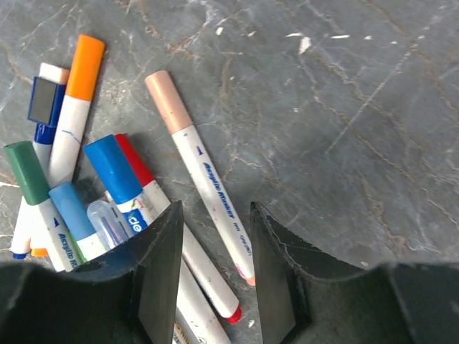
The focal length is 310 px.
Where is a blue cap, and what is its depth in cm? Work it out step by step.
Position in the image: (104, 153)
Endpoints: (97, 140), (130, 200)
Size in the image = √((130 − 97)² + (200 − 140)²) = 68 px
Real size ≈ 3.1 cm
Distance from the camera = focal length × real size / size in the image = 310 × 3.1 / 68 = 14.1 cm
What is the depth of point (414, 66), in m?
0.150
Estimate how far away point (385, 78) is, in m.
0.152
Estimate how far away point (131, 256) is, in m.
0.083
